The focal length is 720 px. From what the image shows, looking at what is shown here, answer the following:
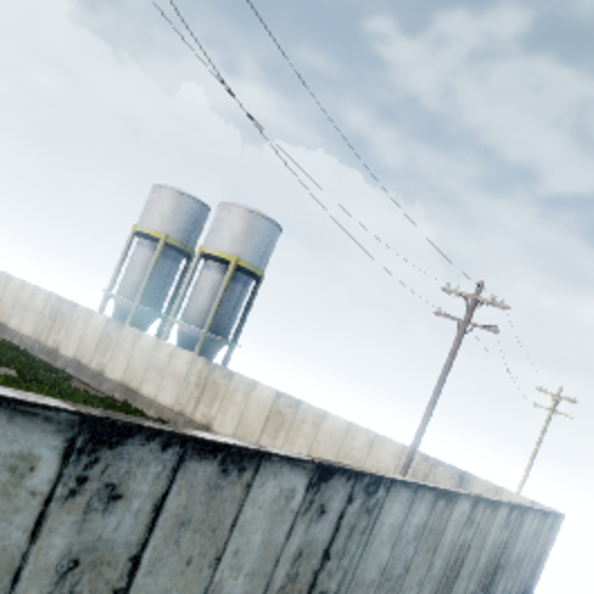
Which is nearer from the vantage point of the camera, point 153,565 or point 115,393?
point 153,565

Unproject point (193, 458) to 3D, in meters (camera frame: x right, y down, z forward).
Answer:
(-0.85, 1.31, 5.61)

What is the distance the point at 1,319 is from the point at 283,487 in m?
37.5

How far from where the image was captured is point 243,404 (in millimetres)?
31832

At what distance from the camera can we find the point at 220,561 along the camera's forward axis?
6.45 meters

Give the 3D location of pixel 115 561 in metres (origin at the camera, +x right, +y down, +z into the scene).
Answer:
(-1.38, 1.99, 5.12)

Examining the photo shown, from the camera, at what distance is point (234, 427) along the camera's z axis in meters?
31.7

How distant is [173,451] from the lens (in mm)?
5358

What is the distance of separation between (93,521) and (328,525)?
4.12 metres

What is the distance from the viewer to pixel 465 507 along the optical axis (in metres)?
13.5

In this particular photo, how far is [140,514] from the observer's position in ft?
17.1

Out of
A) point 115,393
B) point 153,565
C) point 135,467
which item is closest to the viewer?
point 135,467

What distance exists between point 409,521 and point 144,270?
36.2 meters

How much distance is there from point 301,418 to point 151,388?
8.25 meters

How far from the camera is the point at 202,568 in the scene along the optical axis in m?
6.22

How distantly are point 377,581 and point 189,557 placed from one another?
5.37 m

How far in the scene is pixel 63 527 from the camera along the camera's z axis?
14.9 ft

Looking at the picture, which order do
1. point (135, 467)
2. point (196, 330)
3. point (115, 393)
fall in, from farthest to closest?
1. point (196, 330)
2. point (115, 393)
3. point (135, 467)

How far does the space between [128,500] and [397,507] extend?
6.01 m

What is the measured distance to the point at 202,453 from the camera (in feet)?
18.7

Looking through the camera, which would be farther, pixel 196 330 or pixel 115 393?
pixel 196 330

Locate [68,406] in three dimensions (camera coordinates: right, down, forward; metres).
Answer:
(-1.47, 0.71, 4.36)
